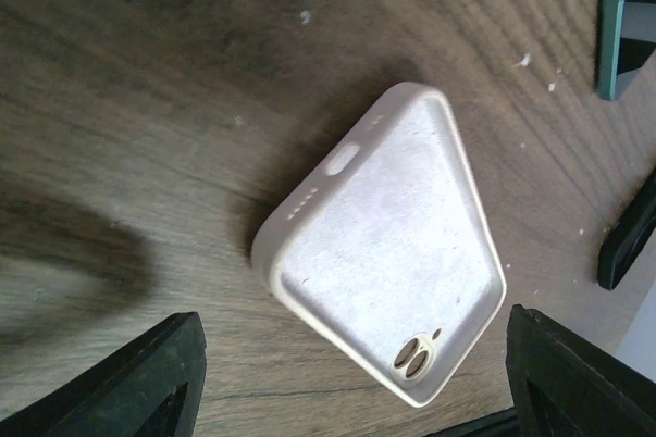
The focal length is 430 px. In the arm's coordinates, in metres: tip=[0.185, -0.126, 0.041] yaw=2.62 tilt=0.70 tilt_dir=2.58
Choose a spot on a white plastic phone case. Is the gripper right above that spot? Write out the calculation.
White plastic phone case: at (378, 251)
Spot straight below the gripper: (295, 281)
Offset right in the picture ≈ 0.040 m
Offset up in the picture ≈ -0.016 m (as if seen from straight overhead; perspective puts the point's pixel above the landing spot)
Picture right, in the arm's axes = (cos(yaw), sin(yaw)) = (cos(2.62), sin(2.62)) = (-0.867, 0.498)
Picture up, in the arm's axes = (-sin(yaw), cos(yaw)) = (-0.498, -0.867)
Move = offset right × picture right + offset up × picture up = 0.040 × (-0.867, 0.498) + (-0.016) × (-0.498, -0.867) = (-0.027, 0.034) m
Goal = tip + move = (0.185, -0.126) + (-0.027, 0.034) = (0.158, -0.092) m
Length of the move = √((-0.027)² + 0.034²) = 0.043 m
Lined up (within 0.02 m)? 0.043 ≥ 0.02, so no
